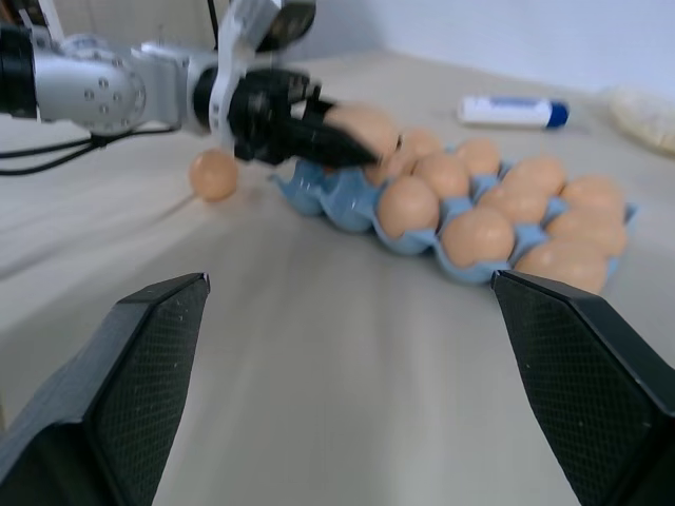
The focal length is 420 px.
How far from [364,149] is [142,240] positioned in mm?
177

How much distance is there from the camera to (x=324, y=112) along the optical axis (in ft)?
1.01

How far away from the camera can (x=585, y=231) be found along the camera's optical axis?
9.85 inches

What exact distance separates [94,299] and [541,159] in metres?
0.33

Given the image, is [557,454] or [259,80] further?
[259,80]

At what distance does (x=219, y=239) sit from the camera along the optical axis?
12.27 inches

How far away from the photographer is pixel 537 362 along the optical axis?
83 mm

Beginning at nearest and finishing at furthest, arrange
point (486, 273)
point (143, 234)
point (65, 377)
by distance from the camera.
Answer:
point (65, 377) < point (486, 273) < point (143, 234)

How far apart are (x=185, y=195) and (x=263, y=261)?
12.6cm

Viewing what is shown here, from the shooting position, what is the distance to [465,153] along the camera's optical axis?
1.120 ft

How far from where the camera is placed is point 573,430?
0.233 feet

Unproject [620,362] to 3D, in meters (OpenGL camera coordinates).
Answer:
(0.044, -0.017, -0.062)

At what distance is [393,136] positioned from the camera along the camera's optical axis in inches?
12.51

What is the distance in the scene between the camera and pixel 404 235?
26.7 centimetres

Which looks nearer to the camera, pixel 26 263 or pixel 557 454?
pixel 557 454

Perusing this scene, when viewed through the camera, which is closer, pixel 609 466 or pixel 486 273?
pixel 609 466

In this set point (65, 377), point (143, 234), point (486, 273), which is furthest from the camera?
point (143, 234)

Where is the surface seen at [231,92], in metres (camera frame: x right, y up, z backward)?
(-0.066, 0.105, -0.273)

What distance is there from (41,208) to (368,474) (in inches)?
13.39

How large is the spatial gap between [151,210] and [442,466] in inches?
11.49

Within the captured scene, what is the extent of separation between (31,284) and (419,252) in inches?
10.07

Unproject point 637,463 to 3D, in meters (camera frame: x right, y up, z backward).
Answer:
(0.043, -0.030, -0.058)

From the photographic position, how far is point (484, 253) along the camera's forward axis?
0.24 metres
